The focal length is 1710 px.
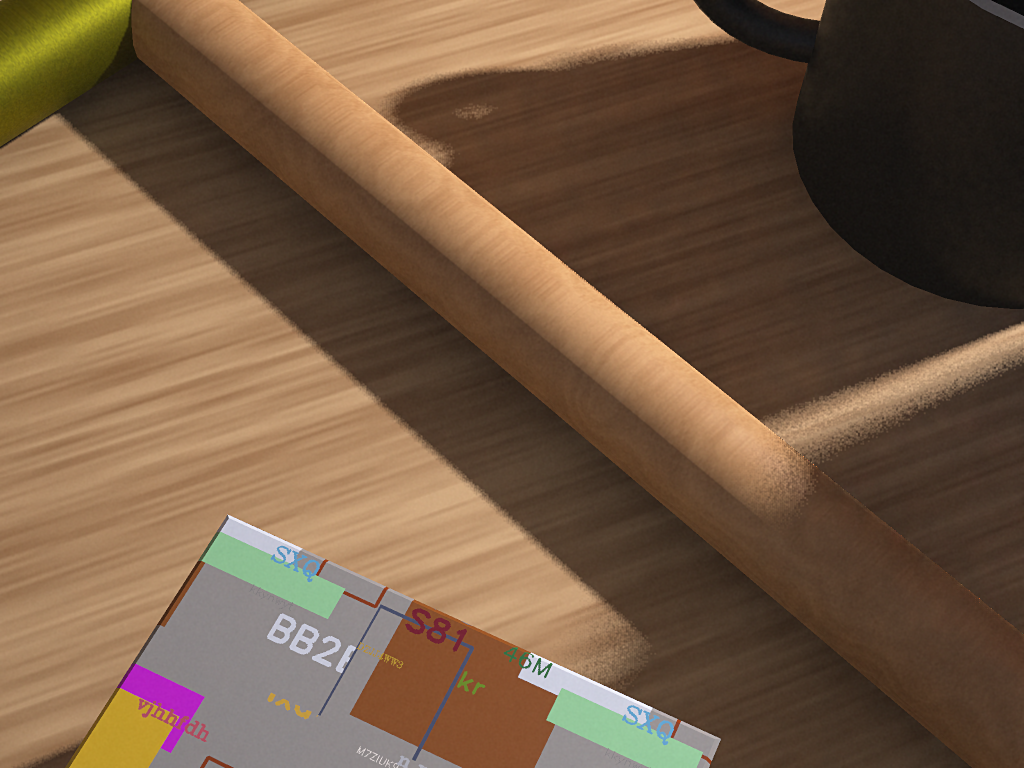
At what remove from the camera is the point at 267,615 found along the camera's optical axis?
0.262 meters

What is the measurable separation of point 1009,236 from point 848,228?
0.126 ft

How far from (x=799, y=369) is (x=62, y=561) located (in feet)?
0.518

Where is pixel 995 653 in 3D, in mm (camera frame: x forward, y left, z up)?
(305, -87, -48)

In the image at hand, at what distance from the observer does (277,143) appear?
36.8cm

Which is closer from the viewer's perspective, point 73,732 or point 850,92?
point 73,732

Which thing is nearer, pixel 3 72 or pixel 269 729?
pixel 269 729

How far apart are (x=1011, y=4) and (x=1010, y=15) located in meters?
0.110

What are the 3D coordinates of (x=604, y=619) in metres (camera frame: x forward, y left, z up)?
(0.333, -0.018, -0.046)

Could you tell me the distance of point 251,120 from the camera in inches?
14.60

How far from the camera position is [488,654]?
26.0 cm

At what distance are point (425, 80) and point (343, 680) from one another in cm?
18.9

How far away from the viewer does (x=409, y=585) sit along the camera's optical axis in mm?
335

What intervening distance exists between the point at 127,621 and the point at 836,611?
0.134 m

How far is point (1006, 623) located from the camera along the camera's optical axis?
1.027 ft

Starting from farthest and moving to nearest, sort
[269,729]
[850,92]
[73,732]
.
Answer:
[850,92]
[73,732]
[269,729]

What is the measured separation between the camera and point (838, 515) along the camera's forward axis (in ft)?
1.046

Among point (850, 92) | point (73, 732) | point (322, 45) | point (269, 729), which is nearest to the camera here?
point (269, 729)

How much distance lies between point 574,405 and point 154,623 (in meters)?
0.092

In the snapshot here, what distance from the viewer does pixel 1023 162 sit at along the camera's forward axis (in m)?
0.339

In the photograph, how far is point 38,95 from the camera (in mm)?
376

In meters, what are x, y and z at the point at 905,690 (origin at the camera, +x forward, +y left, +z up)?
(0.311, -0.072, -0.056)

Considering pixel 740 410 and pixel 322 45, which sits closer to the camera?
pixel 740 410
